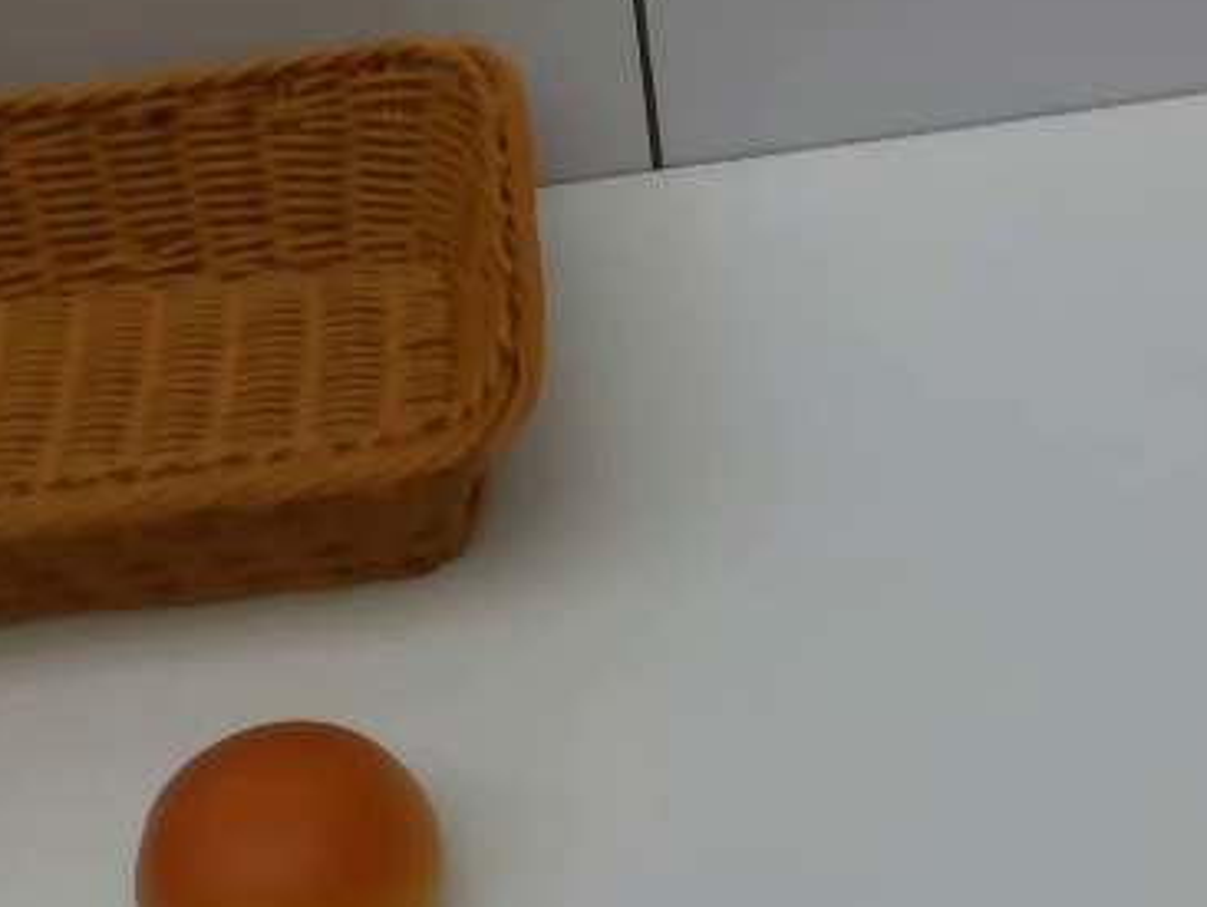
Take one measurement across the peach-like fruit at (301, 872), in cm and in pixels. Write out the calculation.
Physical span ≈ 6.6 cm
Opposite edges: (136, 872), (443, 872)
Span in pixels = 443 − 136 = 307 px
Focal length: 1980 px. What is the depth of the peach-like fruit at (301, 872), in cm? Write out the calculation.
Distance from the camera = focal length × physical span ÷ span in pixels = 1980 × 6.6 ÷ 307 = 42.6 cm
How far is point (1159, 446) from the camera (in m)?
0.553
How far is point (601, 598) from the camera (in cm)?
53.2
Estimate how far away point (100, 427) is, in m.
0.583
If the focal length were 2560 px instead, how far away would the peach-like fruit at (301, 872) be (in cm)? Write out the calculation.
Distance from the camera = focal length × physical span ÷ span in pixels = 2560 × 6.6 ÷ 307 = 55.0 cm
